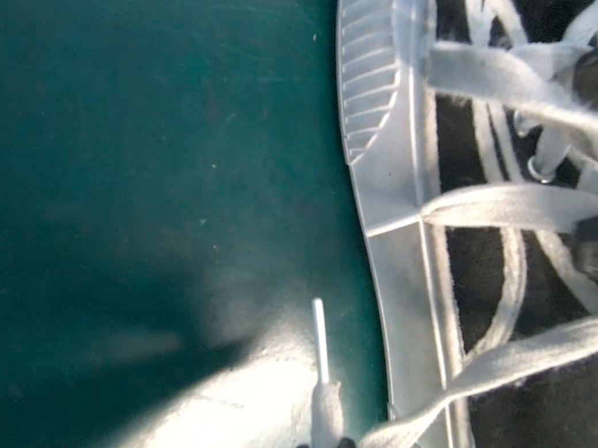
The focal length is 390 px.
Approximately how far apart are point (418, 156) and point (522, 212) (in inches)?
1.04

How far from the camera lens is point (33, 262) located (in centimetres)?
9.1

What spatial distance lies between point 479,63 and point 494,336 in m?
0.063

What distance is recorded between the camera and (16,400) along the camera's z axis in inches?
3.62

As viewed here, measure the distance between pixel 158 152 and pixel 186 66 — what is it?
0.071ft

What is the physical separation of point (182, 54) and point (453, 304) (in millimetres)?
91

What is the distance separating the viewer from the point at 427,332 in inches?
4.08

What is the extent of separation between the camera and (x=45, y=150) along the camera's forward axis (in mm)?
89

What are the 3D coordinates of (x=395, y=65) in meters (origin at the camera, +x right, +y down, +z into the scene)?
(0.025, -0.038, 0.099)

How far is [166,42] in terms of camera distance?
9.8 centimetres

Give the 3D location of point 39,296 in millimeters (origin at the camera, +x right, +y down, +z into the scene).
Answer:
(-59, 15, 92)

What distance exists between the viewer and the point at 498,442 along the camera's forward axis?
0.098 m

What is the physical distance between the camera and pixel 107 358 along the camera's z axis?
0.100 metres

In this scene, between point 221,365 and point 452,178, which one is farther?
point 221,365

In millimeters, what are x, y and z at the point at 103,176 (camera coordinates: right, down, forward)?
(-46, -10, 95)

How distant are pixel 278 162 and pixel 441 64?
0.051 metres

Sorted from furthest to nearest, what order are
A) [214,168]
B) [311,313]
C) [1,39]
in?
1. [311,313]
2. [214,168]
3. [1,39]

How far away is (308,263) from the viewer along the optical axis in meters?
0.125

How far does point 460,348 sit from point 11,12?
0.408ft

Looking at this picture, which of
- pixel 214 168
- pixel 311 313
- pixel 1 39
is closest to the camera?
pixel 1 39

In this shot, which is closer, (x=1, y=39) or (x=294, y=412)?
(x=1, y=39)

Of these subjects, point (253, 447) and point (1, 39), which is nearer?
point (1, 39)

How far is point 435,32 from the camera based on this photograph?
0.094 metres
